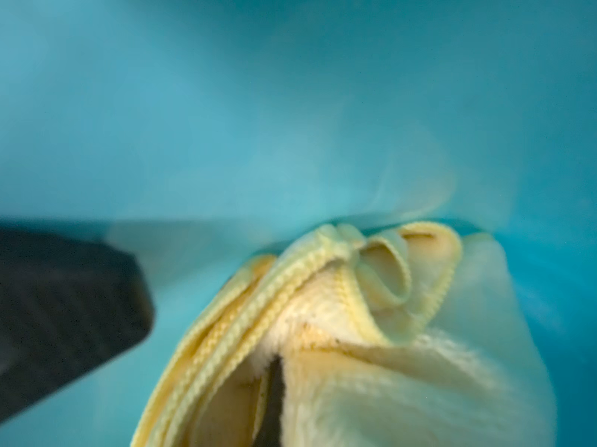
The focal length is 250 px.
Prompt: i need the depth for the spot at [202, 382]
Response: 7.7 cm.

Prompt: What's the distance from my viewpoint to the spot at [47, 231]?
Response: 5.3 cm.

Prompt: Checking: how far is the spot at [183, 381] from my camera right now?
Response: 8.0 cm.

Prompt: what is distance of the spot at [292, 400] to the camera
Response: 6.9 cm.

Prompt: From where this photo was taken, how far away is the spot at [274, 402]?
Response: 7.1 cm.

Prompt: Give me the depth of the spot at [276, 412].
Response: 6.9 cm.

